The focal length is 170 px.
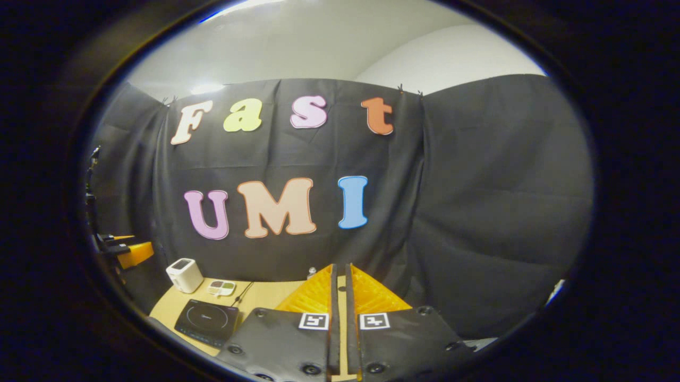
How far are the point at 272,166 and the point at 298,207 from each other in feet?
0.923

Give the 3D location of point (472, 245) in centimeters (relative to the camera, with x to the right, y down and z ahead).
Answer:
(67.7, 29.3, 65.0)

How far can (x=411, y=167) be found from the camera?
1.040 m

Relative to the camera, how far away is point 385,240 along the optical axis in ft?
3.494

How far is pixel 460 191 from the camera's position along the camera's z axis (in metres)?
0.772

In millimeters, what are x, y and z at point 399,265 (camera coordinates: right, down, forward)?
(432, 585, 1114)

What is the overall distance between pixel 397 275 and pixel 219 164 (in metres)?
1.417

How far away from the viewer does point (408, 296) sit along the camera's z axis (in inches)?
40.46

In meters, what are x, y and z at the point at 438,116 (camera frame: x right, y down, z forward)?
(0.655, -0.600, 0.901)

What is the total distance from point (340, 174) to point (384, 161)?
0.302 meters

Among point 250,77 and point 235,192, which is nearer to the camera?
point 235,192

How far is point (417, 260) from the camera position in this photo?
1.038 m

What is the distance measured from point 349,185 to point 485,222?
0.774 metres

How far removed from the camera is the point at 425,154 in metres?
1.029

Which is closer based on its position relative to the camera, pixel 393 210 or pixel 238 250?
pixel 238 250

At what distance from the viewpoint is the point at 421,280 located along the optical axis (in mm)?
974

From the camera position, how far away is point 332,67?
2.041 m

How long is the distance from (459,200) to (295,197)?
889 mm

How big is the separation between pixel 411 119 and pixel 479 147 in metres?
0.542

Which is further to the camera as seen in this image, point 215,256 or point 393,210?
point 393,210

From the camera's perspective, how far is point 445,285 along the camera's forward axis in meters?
0.737
